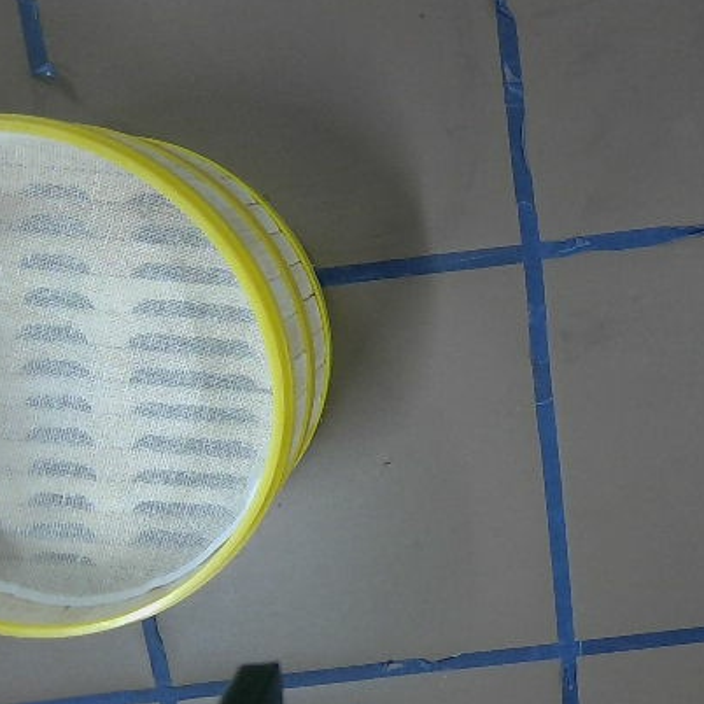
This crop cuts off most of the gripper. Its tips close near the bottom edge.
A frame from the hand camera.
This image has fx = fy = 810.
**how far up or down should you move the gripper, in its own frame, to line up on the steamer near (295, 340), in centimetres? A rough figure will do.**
The gripper should go 5 cm up.

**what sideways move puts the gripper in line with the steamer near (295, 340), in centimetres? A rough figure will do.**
From here, 9 cm left.

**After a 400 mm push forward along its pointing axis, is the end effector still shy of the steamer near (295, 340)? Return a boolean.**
false

